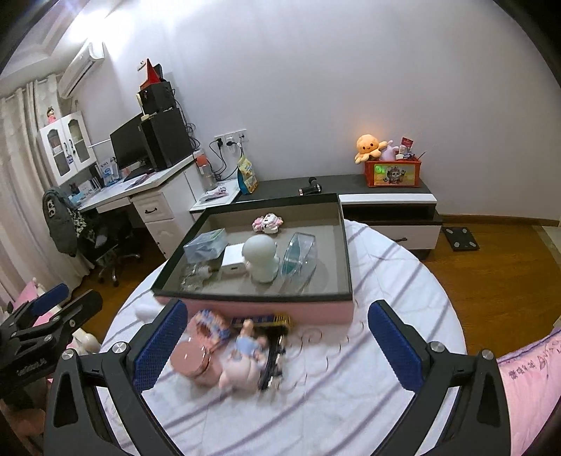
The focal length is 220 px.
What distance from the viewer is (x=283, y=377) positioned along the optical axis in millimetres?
206

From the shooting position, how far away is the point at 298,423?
0.520 feet

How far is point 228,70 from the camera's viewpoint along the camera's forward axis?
1.04 metres

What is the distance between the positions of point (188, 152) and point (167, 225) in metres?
0.54

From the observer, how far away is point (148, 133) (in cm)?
105.0

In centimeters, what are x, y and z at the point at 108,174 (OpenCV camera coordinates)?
(-176.8, -69.1, 168.9)

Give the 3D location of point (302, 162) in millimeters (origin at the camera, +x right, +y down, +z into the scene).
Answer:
(174, -515, 1354)

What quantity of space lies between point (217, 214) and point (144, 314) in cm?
26.5

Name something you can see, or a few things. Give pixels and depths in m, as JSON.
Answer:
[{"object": "doll", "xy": [245, 358], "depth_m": 0.205}, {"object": "pink jar", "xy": [195, 361], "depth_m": 0.191}, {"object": "dark toy train", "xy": [274, 358], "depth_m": 0.208}, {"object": "orange toy crate", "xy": [393, 172], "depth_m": 1.039}, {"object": "low dark-topped cabinet", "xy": [386, 196], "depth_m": 1.018}]

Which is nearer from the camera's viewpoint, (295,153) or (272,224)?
(272,224)

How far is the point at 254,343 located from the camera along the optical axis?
0.23m

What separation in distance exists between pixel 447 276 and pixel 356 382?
1.21 metres

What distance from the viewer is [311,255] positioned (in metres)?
0.32

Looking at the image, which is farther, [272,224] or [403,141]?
[403,141]

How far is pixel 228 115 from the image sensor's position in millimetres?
1241

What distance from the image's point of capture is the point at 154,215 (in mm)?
1186

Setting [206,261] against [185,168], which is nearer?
[206,261]

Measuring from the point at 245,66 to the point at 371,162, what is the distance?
968 mm
